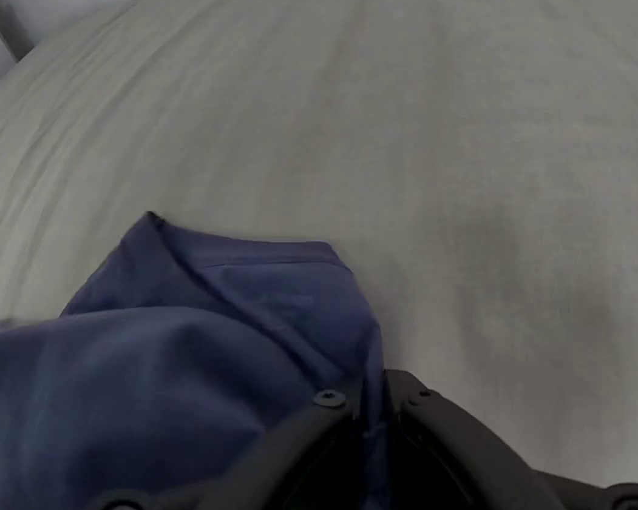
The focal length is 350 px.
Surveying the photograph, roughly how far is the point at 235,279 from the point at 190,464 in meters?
0.081

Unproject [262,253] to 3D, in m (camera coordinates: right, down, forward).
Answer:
(-0.025, 0.000, 0.151)

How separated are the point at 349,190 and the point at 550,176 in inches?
3.95

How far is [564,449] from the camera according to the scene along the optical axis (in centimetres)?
9.1

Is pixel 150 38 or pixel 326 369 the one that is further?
pixel 150 38

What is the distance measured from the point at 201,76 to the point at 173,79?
0.104ft

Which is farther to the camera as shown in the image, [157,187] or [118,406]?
[157,187]

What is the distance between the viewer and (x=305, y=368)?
129mm

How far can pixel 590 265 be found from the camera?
0.116 metres

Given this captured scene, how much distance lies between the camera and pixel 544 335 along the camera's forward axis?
0.366 ft

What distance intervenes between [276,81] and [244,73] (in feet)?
0.118

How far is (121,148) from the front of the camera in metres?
0.232

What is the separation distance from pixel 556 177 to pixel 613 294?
0.064 metres

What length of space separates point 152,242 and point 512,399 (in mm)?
179

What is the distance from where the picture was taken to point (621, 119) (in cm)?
13.9

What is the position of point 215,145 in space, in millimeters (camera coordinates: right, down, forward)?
(-65, -66, 202)

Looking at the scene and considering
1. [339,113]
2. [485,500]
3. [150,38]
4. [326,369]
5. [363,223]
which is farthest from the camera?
[150,38]

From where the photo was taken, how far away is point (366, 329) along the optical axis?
4.92 inches

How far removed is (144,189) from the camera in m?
0.202

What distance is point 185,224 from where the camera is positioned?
17.9 centimetres

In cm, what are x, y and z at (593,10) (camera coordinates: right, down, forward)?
(24.9, -23.1, 19.4)

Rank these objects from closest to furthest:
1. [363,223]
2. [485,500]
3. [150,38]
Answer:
[485,500]
[363,223]
[150,38]

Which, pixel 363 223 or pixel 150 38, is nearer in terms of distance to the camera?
pixel 363 223
